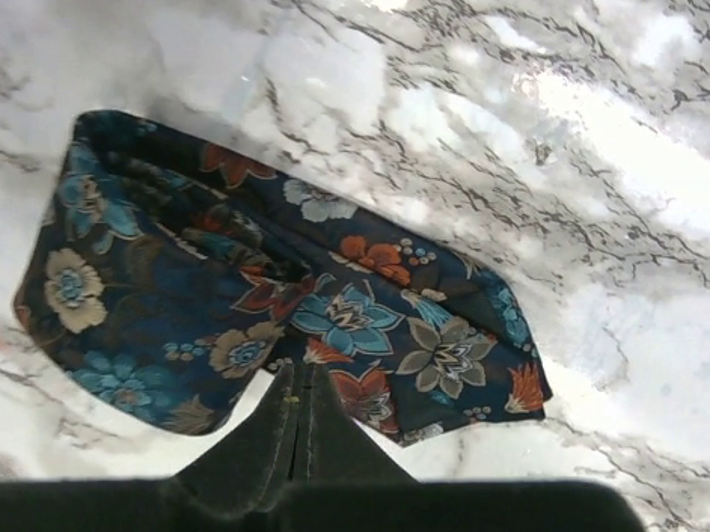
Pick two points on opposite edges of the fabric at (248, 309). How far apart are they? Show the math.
Actual size ~ 17.4 cm
Opposite edges: (41, 230), (532, 418)
Size in the image = sqrt((532 - 41)**2 + (418 - 230)**2) = 526 px
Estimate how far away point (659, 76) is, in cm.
18.0
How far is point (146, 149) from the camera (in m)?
0.203
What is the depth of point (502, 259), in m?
0.208
